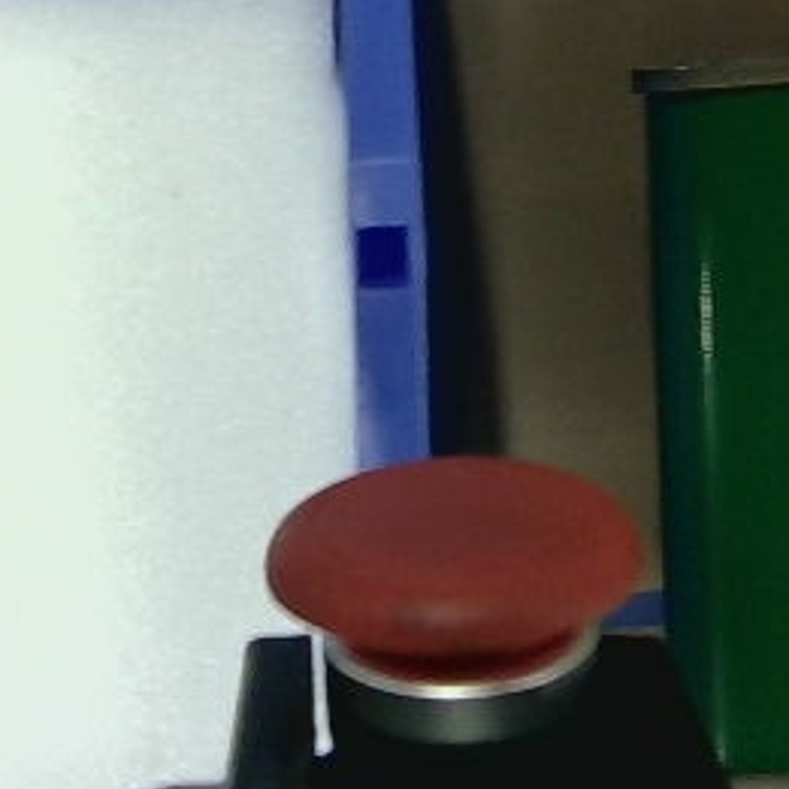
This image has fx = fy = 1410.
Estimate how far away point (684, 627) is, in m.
0.325
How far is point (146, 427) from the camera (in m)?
0.347
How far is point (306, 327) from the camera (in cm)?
34.1
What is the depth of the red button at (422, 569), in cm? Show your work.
Actual size ≈ 3.9 cm
Edge pixels: (267, 569), (639, 569)
Size in pixels = 639 − 267 = 372 px
Depth = focal length × actual size ÷ size in pixels = 1410 × 3.9 ÷ 372 = 14.8 cm
